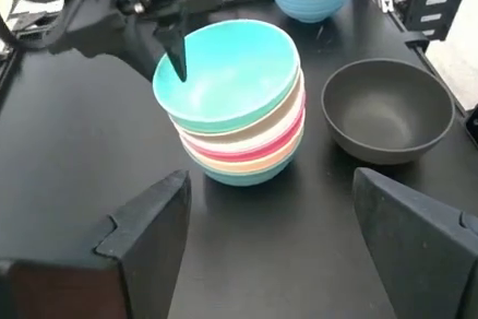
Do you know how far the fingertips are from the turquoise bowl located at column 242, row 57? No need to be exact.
323 mm
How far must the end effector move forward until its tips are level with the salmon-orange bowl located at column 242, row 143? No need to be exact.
231 mm
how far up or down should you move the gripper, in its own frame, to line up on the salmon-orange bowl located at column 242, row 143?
down 82 mm
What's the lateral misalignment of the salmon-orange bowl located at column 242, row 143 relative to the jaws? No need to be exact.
left 10 mm
